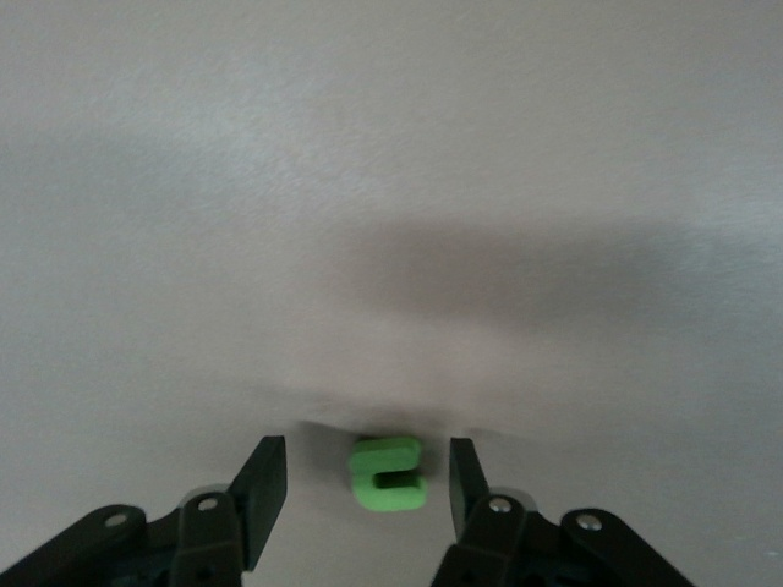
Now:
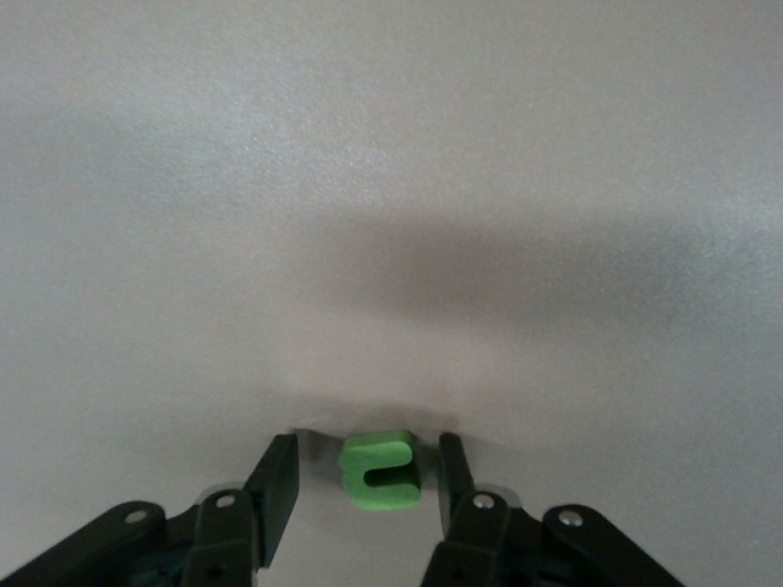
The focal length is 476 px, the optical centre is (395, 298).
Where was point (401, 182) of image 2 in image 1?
[402, 189]
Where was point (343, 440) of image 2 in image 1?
[351, 443]
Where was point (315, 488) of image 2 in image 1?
[322, 488]
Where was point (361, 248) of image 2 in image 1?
[364, 255]
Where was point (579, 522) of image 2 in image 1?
on the gripper
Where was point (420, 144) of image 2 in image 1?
[419, 152]
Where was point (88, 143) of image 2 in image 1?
[92, 158]
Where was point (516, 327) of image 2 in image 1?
[517, 327]
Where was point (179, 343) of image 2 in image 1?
[186, 351]
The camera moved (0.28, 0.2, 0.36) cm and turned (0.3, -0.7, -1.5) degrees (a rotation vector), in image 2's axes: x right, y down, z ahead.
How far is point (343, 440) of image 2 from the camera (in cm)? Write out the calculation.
Match in image 1: (351, 443)
Lens distortion: small
With the camera's turn undone = (351, 443) rotated by (-0.3, 0.7, 1.5) degrees = (353, 444)
Shift in x = 353 - 343 = 10 px
Pixels from centre = 353 - 395 = -42 px
Depth = (focal length × move right - pixels from centre × move ahead) / shift = (476 × 0.28 - (-42) × 0.36) / 10 = (133.28 - (-15.12)) / 10 = 148.4 / 10 = 14.8 cm
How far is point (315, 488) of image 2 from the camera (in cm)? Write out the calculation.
Match in image 1: (322, 488)
Lens distortion: small
With the camera's turn undone = (322, 488) rotated by (-0.3, 0.7, 1.5) degrees = (323, 489)
Shift in x = 323 - 315 = 8 px, too small to triangulate
Estimated depth ≈ 16.1 cm
